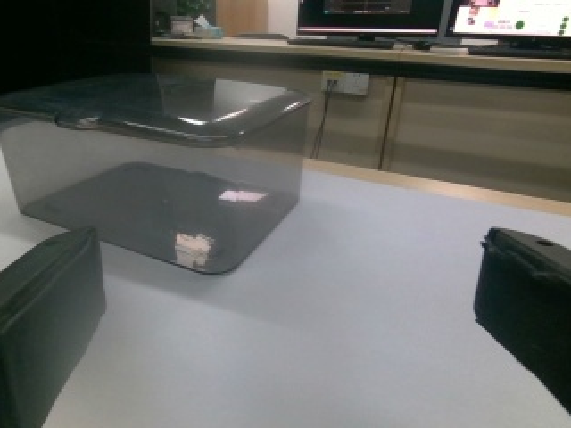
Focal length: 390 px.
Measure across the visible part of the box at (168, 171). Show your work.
True span ≈ 25.7 cm
Edges: (2, 152), (300, 186)
Span in pixels = √((300 - 2)² + (186 - 152)²) = 300 px
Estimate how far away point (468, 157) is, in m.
1.401
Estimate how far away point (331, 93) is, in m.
1.460
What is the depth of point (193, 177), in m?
0.241
